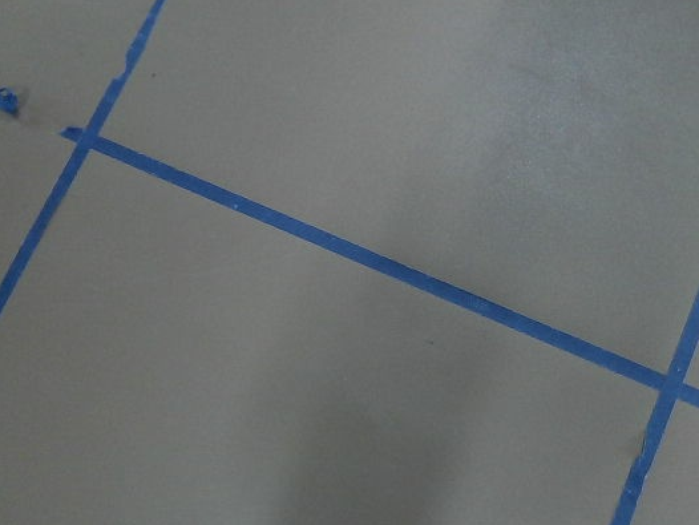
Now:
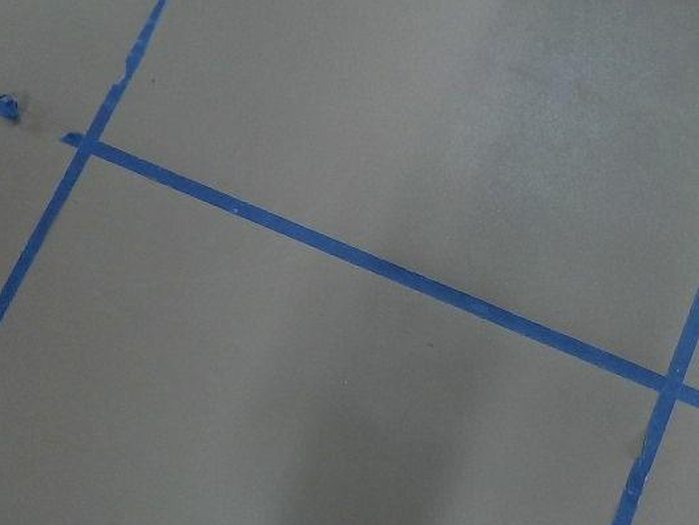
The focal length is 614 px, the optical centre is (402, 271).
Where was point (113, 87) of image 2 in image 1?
[113, 81]
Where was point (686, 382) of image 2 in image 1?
[687, 381]
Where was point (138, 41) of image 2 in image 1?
[139, 36]
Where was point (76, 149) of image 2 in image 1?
[75, 143]
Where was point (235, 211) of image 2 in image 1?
[235, 207]
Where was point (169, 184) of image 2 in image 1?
[169, 179]
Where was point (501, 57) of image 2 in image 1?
[503, 54]
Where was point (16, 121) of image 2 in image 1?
[15, 115]
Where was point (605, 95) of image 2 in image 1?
[607, 92]
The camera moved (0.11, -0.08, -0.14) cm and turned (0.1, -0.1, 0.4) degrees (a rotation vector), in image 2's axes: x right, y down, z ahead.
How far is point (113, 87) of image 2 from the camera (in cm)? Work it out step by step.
Same point in image 1: (113, 81)
Lens distortion: small
Corrected for the turn = (113, 81) rotated by (-0.1, 0.1, -0.4) degrees = (113, 84)
Disparity in y = 84 − 87 = -3 px, too small to triangulate
Estimated depth ≈ 41.5 cm
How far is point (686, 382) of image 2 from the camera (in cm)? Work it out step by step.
Same point in image 1: (687, 381)
Lens distortion: small
Corrected for the turn = (687, 381) rotated by (-0.1, 0.1, -0.4) degrees = (689, 380)
Disparity in x = 689 − 686 = 3 px, too small to triangulate
Estimated depth ≈ 36.3 cm
